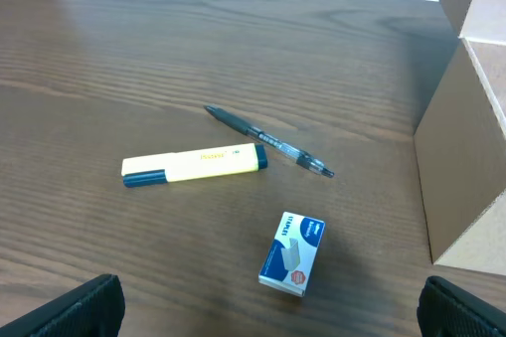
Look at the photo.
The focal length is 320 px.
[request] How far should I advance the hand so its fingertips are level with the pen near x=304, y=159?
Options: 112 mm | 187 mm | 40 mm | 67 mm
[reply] 187 mm
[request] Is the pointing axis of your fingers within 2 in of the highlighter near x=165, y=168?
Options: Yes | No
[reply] No
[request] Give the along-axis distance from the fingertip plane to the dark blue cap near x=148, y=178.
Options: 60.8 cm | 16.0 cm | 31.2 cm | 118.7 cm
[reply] 16.0 cm
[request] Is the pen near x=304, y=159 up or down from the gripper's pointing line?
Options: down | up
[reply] down
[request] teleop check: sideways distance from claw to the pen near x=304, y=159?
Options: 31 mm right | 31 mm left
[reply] 31 mm right
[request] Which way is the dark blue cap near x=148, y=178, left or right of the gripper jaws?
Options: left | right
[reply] left
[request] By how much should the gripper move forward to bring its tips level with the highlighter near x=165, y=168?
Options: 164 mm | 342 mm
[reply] 164 mm
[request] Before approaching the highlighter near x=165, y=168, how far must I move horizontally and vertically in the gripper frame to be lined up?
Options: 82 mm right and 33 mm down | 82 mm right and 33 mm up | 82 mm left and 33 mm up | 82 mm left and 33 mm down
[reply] 82 mm left and 33 mm down
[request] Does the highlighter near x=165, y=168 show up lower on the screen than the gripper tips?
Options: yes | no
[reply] no
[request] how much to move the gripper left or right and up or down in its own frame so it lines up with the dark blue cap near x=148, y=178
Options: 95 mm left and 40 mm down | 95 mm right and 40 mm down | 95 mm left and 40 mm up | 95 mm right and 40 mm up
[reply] 95 mm left and 40 mm down
